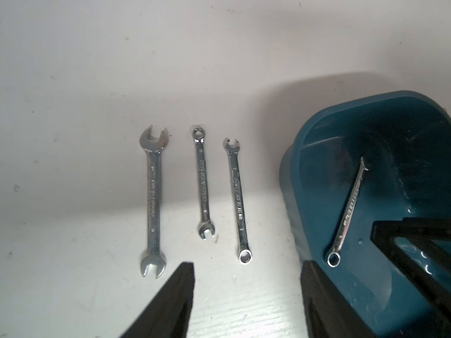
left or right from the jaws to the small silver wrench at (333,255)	Right
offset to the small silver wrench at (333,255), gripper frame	8.2 centimetres to the right, 8.4 centimetres down, 7.3 centimetres forward
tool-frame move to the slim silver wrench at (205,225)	4.1 centimetres to the left, 4.9 centimetres down, 7.5 centimetres forward
